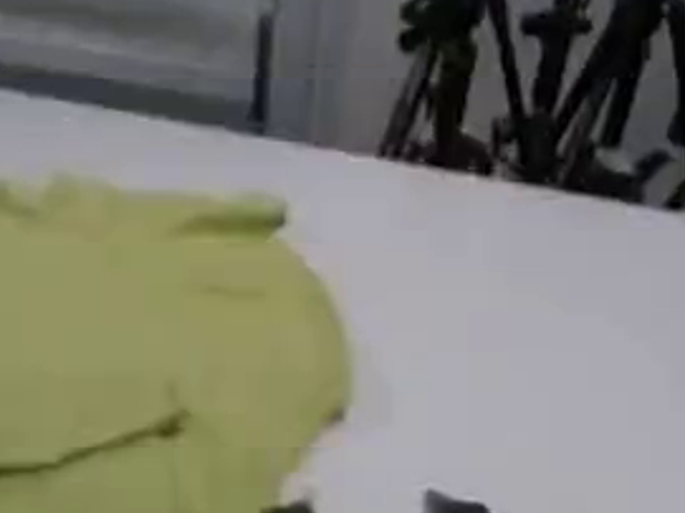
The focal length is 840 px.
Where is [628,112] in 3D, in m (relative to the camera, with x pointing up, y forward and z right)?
(0.222, 1.326, 0.446)

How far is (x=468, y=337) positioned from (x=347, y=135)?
4.175 feet

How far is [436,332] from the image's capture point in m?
0.451

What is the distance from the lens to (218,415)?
0.354 m

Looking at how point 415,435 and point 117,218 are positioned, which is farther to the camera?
point 117,218

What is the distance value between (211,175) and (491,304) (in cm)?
24.2

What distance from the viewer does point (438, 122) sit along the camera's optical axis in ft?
3.878

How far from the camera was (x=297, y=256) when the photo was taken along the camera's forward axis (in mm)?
503

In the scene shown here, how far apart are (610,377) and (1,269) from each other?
0.322m

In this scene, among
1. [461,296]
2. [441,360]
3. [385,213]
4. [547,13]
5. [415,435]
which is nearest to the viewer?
[415,435]

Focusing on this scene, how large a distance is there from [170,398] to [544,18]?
3.267 ft

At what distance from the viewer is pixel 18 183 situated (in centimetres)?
54.4

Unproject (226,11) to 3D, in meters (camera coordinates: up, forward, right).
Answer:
(0.421, 1.509, -0.201)

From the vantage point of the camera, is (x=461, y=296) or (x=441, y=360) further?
(x=461, y=296)

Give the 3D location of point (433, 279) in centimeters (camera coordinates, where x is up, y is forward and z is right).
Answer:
(-1.5, 51.3, 5.6)

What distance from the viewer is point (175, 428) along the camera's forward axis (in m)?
0.346

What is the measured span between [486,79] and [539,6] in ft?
0.570

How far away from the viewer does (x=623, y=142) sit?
1466 mm

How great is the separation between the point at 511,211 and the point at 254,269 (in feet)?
0.804

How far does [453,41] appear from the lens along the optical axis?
3.786 ft

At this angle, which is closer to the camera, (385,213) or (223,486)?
(223,486)

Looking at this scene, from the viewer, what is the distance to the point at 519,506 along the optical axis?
326 millimetres

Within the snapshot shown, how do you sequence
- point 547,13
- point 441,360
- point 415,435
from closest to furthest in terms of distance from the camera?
point 415,435 < point 441,360 < point 547,13
